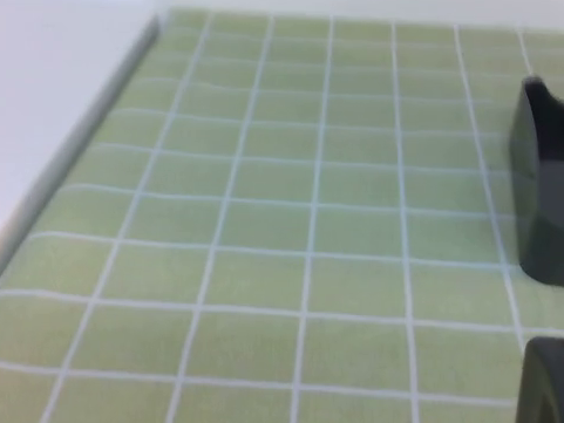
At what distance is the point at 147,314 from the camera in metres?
0.320

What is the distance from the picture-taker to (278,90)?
47.2 centimetres

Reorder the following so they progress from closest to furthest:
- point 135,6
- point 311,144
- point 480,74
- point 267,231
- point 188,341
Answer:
1. point 188,341
2. point 267,231
3. point 311,144
4. point 480,74
5. point 135,6

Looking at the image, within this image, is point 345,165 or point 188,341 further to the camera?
point 345,165

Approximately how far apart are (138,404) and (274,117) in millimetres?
219

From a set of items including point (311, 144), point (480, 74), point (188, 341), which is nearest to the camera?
point (188, 341)

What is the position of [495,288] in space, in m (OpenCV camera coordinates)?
(0.101, 0.037, 0.333)

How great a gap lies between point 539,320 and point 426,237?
2.77 inches

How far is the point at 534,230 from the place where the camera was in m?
0.332

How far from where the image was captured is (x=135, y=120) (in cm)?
44.2

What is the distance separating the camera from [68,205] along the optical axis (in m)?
0.378

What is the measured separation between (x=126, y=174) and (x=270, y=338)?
5.67 inches

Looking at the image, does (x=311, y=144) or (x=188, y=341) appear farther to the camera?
(x=311, y=144)

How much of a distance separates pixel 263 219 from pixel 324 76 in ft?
0.513

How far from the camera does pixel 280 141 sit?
42.6 cm

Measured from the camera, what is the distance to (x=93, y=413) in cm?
28.0

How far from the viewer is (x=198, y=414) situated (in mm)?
280

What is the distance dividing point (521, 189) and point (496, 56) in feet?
0.580

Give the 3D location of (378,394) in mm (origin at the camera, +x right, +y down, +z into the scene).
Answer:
(39, 74, 288)

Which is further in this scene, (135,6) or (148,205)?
(135,6)

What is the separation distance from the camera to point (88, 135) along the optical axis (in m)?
0.436

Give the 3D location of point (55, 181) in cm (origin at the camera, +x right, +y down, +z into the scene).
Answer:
(-12.5, -1.7, 39.8)

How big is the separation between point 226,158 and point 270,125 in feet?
0.143
